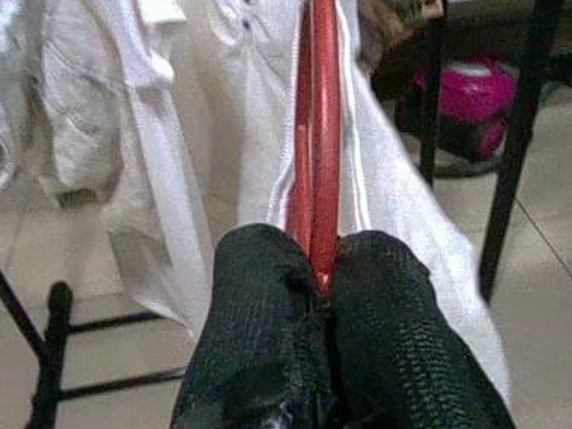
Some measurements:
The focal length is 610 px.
[request] Which is the more faraway one, the point at (76, 300) or the point at (354, 325)?
[reply] The point at (76, 300).
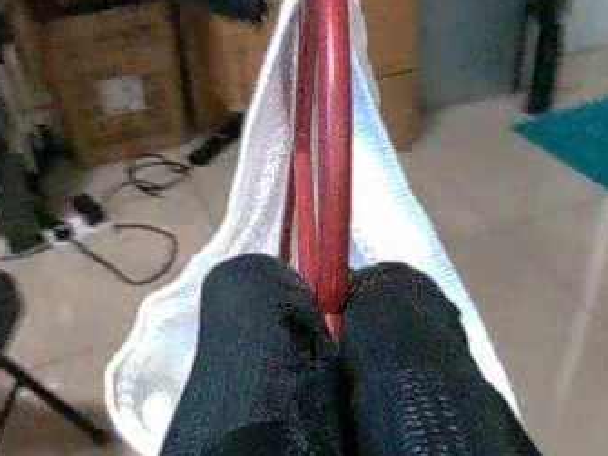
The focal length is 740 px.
[request] Which is the more faraway one, the point at (320, 242) or the point at (296, 404)?
[reply] The point at (320, 242).
